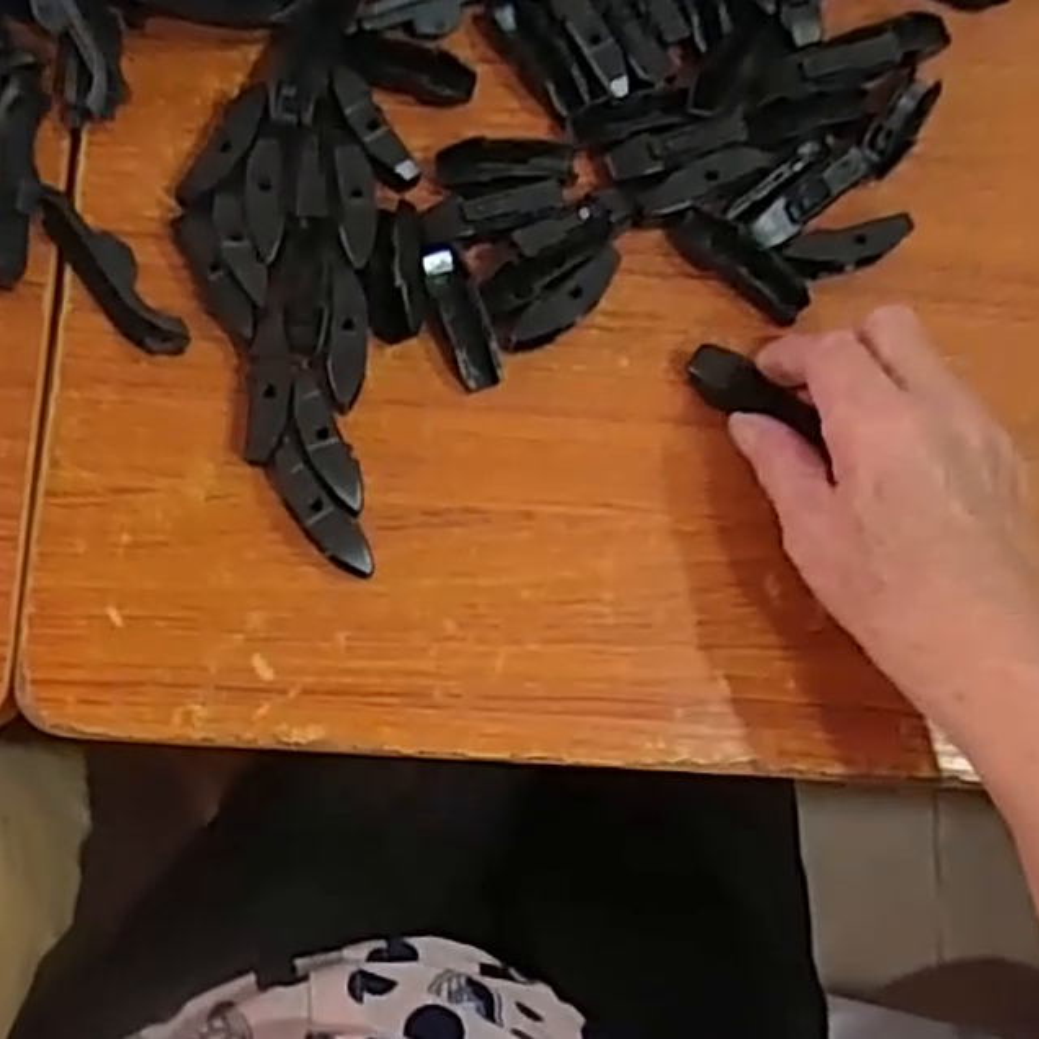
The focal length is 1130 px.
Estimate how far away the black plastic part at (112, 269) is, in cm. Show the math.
Edges: (41, 184), (175, 355)
Real span: about 7.7 cm
Apparent span = sqrt((175 - 41)^2 + (355 - 184)^2) = 217 px
Depth = focal length * real span / apparent span = 1130 * 7.7 / 217 = 40.1 cm
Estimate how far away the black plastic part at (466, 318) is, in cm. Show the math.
Edges: (435, 247), (488, 389)
Real span: about 5.4 cm
Apparent span = sqrt((488 - 435)^2 + (389 - 247)^2) = 152 px
Depth = focal length * real span / apparent span = 1130 * 5.4 / 152 = 40.1 cm
